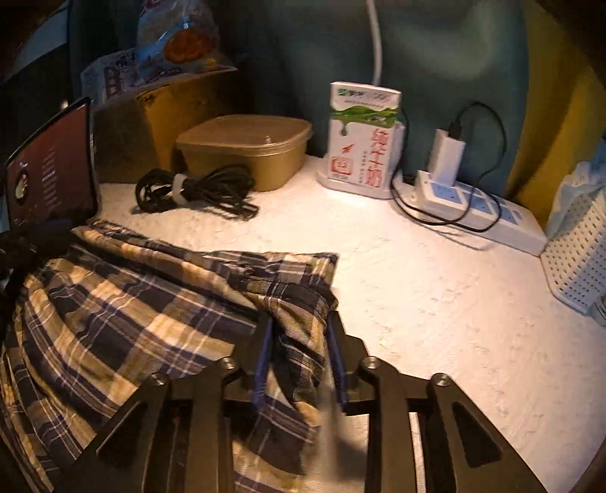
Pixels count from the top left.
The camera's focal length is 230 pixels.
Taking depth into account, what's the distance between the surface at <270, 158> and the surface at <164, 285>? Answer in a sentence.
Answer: The surface at <164, 285> lies at a distance from the surface at <270, 158> of about 16.1 cm.
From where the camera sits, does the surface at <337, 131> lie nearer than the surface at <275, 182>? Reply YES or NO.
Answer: YES
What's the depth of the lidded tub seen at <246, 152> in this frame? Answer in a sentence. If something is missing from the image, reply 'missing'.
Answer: The scene depth at the lidded tub seen at <246, 152> is 21.1 cm.
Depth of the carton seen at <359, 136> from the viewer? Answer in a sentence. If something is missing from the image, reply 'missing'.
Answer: The carton seen at <359, 136> is at a depth of 20.1 cm.
